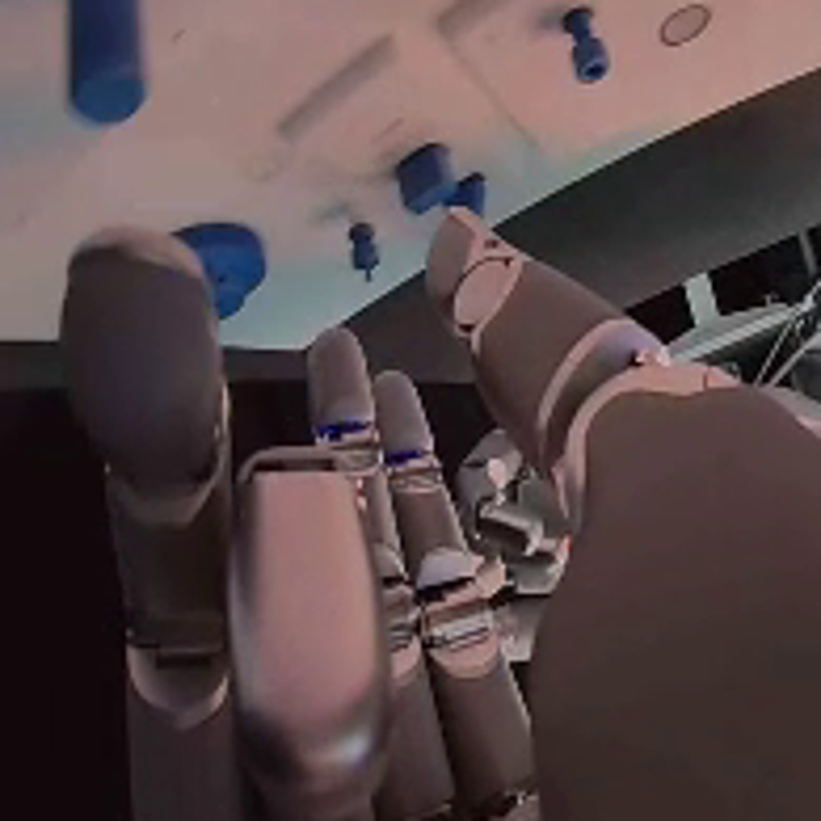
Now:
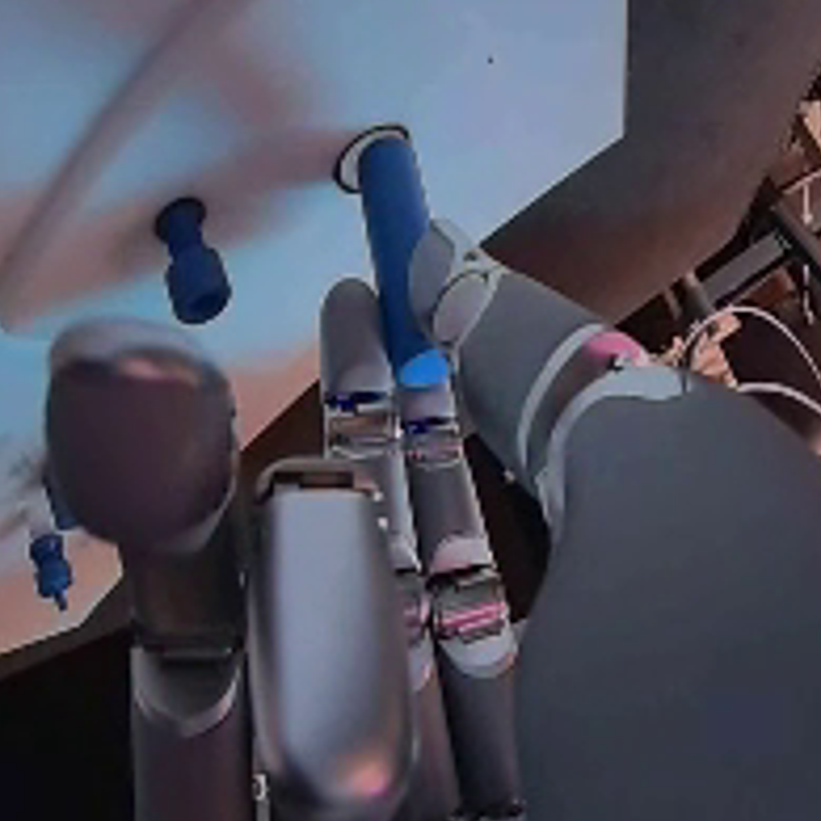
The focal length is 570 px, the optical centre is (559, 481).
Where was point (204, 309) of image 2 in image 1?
[584, 72]
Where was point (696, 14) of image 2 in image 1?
out of view
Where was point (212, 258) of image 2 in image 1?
[594, 44]
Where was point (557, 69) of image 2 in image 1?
[796, 2]
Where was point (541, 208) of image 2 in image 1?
[752, 105]
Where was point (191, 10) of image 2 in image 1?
out of view
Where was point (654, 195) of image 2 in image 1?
out of view
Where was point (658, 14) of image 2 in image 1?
out of view
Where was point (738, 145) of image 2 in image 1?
out of view
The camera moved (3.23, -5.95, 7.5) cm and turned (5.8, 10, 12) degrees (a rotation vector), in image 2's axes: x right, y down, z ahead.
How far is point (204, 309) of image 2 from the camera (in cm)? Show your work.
Match in image 1: (584, 72)
Lens distortion: too large to triangulate
Estimated depth ≈ 10.6 cm
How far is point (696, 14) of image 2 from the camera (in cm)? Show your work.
Match in image 1: out of view, so can't triangulate
Estimated depth ≈ 17.8 cm
